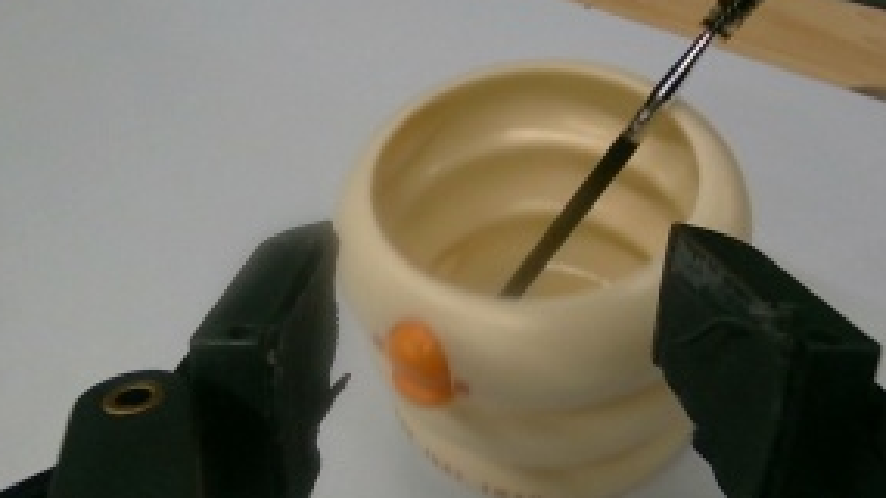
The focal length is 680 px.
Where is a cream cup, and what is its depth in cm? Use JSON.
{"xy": [542, 325], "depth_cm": 13.9}
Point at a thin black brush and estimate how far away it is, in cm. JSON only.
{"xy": [641, 107], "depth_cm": 17.6}
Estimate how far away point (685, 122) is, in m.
0.166
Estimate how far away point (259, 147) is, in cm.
34.0
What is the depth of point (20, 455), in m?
0.250
